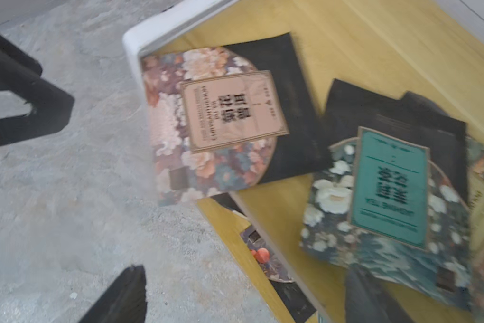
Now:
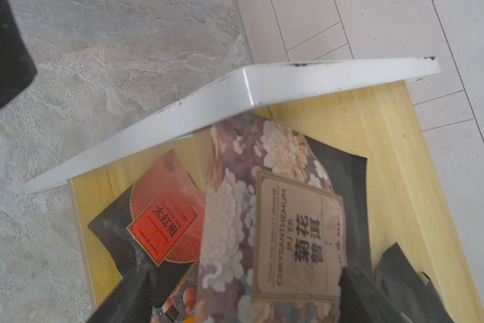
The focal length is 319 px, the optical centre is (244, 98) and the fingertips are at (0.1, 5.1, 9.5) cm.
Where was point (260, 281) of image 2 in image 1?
[196, 141]
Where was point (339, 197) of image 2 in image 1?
[265, 71]
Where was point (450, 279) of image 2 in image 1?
[462, 83]
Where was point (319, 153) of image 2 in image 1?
[241, 50]
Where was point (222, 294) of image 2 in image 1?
[170, 155]
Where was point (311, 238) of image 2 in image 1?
[236, 106]
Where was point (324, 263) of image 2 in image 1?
[252, 117]
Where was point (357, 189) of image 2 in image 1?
[287, 58]
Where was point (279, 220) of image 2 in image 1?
[203, 104]
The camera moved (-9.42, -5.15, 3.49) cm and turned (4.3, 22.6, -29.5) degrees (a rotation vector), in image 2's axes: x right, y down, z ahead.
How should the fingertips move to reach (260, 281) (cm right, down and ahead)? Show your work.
Same point in image 1: (196, 141)
Lens distortion: small
Without the rotation = (196, 141) rotated by (-4.3, -22.6, 29.5) degrees = (30, 104)
Parallax in x = 30 - 260 = -230 px
Pixels from centre = 30 - 244 = -214 px
Depth = (focal length · move right - pixels from centre · move ahead) / parallax = (319 · (-9.42) - (-214) · 3.49) / (-230) = (-3004.98 - (-746.86)) / (-230) = -2258.12 / (-230) = 9.8 cm
Right of the camera ≈ 0.5 cm
Down from the camera ≈ 5.2 cm
From the fingertips = (right, down, depth) - fingertips = (0.5, 5.2, 9.8) - (0.1, 5.1, 9.5) = (0.4, 0.1, 0.3) cm
Between the fingers? yes
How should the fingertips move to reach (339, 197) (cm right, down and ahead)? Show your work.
Same point in image 1: (265, 71)
Lens distortion: small
Without the rotation = (265, 71) rotated by (-4.3, -22.6, 29.5) degrees = (146, 75)
Parallax in x = 146 - 339 = -193 px
Pixels from centre = 146 - 244 = -98 px
Depth = (focal length · move right - pixels from centre · move ahead) / parallax = (319 · (-9.42) - (-98) · 3.49) / (-193) = (-3004.98 - (-342.02)) / (-193) = -2662.96 / (-193) = 13.8 cm
Right of the camera ≈ 4.1 cm
Down from the camera ≈ 4.0 cm
From the fingertips = (right, down, depth) - fingertips = (4.1, 4.0, 13.8) - (0.1, 5.1, 9.5) = (4.0, -1.1, 4.3) cm
Between the fingers? no
